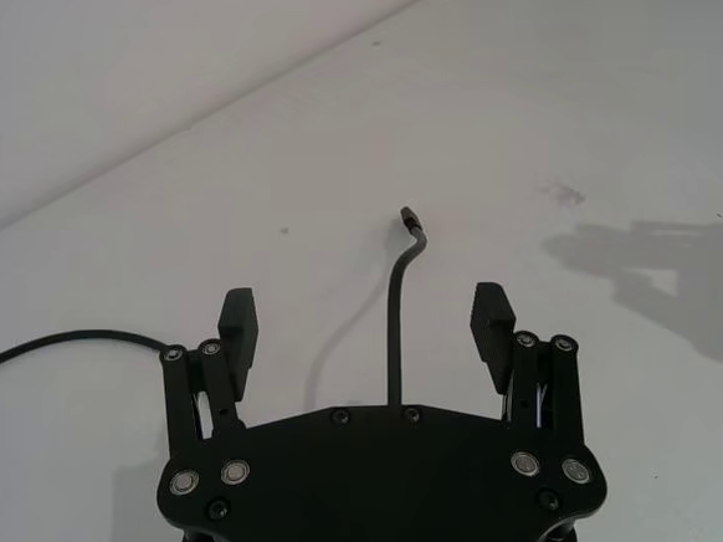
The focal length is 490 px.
Can you tell me which is farther away, the spot at (409, 142) or the spot at (186, 484)?
Answer: The spot at (409, 142).
Depth to the spot at (131, 341), please.
Answer: 258 mm.
What's the depth to the spot at (316, 190)?
Answer: 340 mm.
distance from camera to the spot at (259, 151)?
Answer: 382 mm.
Can you tell how far the spot at (60, 490) is from the camera?
Answer: 208 mm.
How far from the camera would you say the spot at (670, 327) is?
Answer: 241 mm.
How far is it from the spot at (259, 151) over to the spot at (60, 490)?
Answer: 262 mm.
